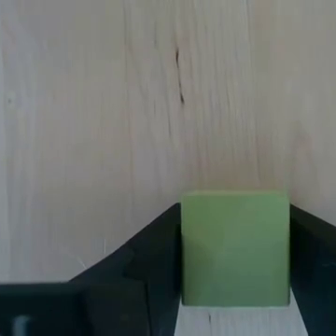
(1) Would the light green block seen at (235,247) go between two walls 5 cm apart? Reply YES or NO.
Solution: YES
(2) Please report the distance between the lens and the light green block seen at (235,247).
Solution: 80 mm
